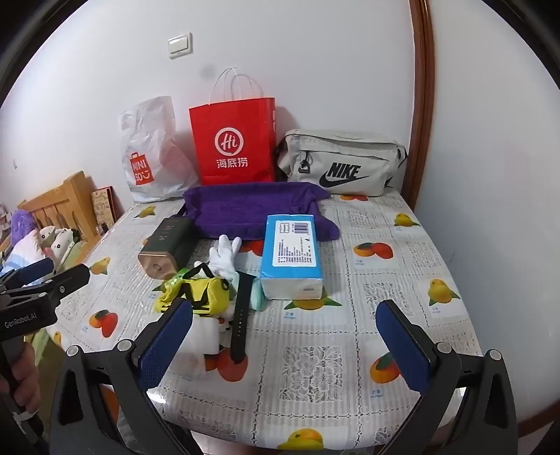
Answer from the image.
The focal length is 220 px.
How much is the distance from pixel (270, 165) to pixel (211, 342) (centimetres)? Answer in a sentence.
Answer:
The real-world distance between pixel (270, 165) and pixel (211, 342) is approximately 50 cm.
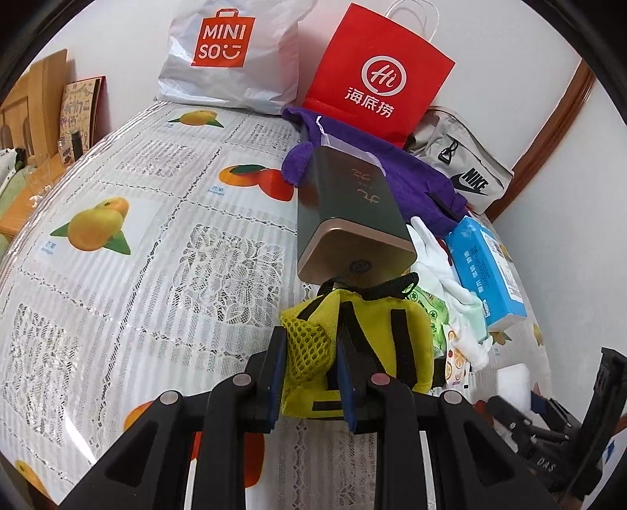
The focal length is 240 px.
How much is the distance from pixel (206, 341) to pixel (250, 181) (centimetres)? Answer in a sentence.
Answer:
The real-world distance between pixel (206, 341) and pixel (250, 181) is approximately 17 cm.
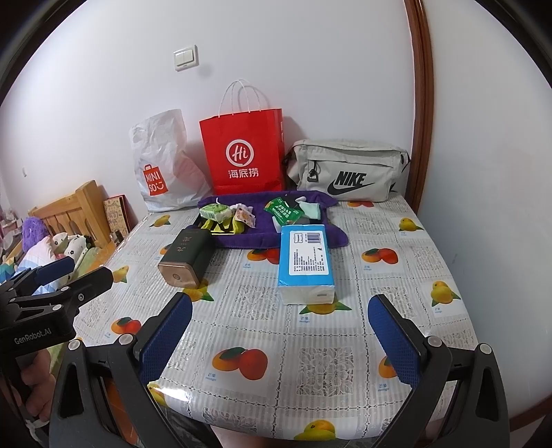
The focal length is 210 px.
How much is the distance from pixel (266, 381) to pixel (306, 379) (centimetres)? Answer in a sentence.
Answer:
The real-world distance between pixel (266, 381) and pixel (306, 379) is approximately 6 cm.
